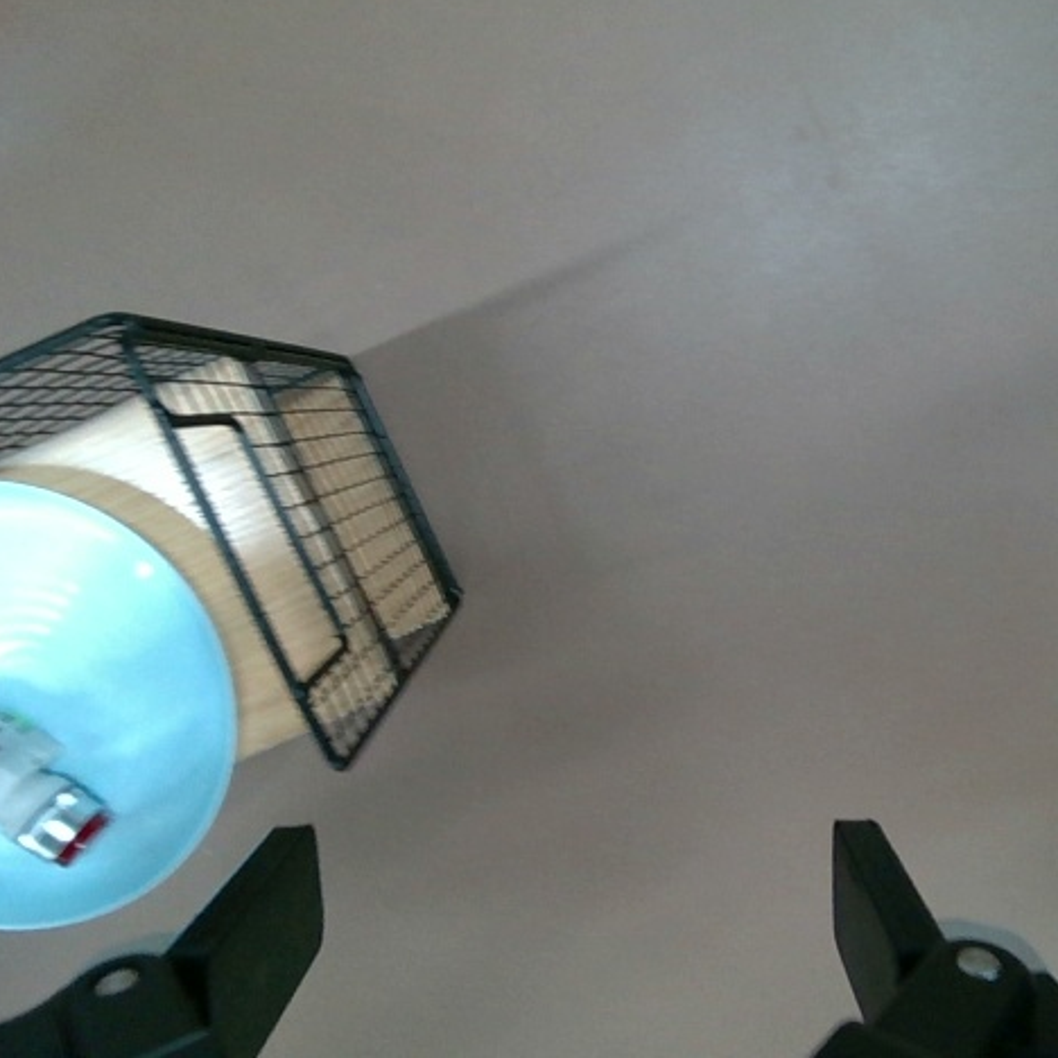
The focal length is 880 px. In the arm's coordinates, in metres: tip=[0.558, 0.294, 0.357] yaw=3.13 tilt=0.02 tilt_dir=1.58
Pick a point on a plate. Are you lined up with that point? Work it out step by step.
Plate: at (48, 616)
Going straight down, the gripper lands at: (609, 538)
Error right in the image: about -0.223 m
Error up in the image: about -0.002 m
Image right, in the arm's axes = (cos(yaw), sin(yaw)) = (cos(3.13), sin(3.13)) = (-1.000, 0.012)
Image up, in the arm's axes = (-sin(yaw), cos(yaw)) = (-0.012, -1.000)
Move = error right * image right + error up * image up = -0.223 * (-1.000, 0.012) + (-0.002) * (-0.012, -1.000) = (0.223, -0.001) m
Goal = tip + move = (0.558, 0.294) + (0.223, -0.001) = (0.781, 0.293) m
Length of the move = sqrt(0.223^2 + (-0.001)^2) = 0.223 m
Lined up (within 0.02 m)? 0.223 >= 0.02, so no
